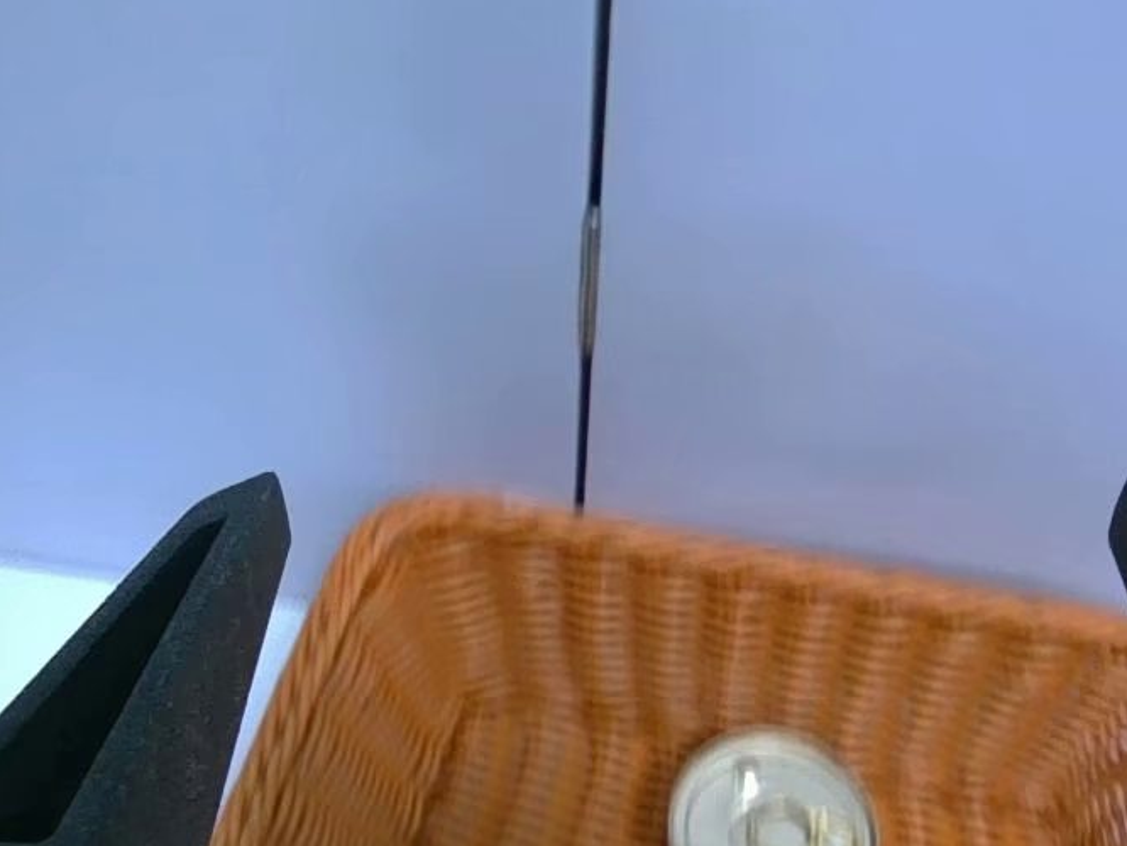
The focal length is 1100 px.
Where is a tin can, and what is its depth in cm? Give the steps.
Location: (769, 807)
Endpoints: (669, 842), (875, 842)
Apparent size = 875 − 669 = 206 px
Actual size ≈ 6.5 cm
Distance from the camera = focal length × actual size ÷ apparent size = 1100 × 6.5 ÷ 206 = 34.7 cm
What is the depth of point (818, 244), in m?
0.284
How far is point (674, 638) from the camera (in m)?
0.383
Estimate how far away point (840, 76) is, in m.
0.247
